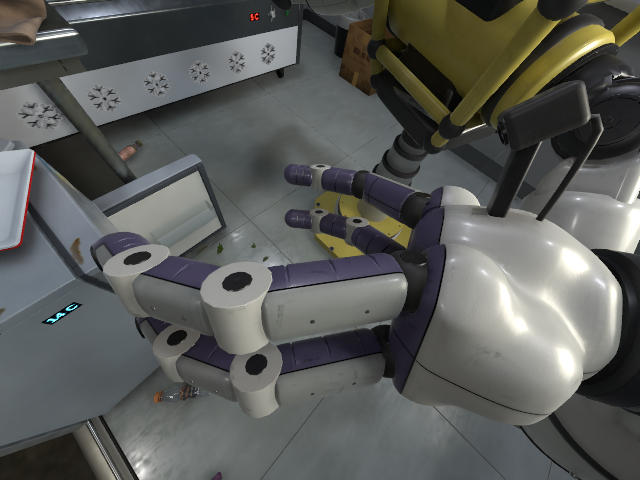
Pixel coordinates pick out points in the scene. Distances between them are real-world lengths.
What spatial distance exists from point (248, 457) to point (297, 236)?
86.9 cm

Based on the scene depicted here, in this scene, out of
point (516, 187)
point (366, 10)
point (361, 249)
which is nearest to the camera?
point (516, 187)

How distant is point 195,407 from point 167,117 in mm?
1602

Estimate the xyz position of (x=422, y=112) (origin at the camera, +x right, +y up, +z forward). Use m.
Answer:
(0.258, 0.321, 0.565)

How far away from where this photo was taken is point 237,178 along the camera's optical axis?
1.292 metres

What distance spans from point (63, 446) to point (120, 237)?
110.2cm

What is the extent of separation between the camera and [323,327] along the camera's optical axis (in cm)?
9.6

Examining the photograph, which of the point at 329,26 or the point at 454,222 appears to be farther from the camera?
the point at 329,26

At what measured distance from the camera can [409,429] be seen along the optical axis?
2.830 ft

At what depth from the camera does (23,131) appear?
0.980 m

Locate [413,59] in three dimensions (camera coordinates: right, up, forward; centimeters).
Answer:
(24.2, 46.8, 58.1)

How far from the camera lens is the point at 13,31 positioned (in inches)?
13.36

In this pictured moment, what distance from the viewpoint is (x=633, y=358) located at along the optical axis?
0.098 m

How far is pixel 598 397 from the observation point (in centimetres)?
11.1

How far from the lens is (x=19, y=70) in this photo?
0.388 m

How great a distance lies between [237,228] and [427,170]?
1346 mm

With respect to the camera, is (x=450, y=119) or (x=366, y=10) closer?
(x=450, y=119)

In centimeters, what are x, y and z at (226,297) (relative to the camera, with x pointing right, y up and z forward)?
(-3.5, -2.1, 8.3)

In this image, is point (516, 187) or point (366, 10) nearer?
point (516, 187)

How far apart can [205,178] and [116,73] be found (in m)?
0.849

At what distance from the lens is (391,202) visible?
195 mm

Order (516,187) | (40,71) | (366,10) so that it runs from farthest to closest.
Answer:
(366,10), (40,71), (516,187)

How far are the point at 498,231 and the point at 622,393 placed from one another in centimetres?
8.9
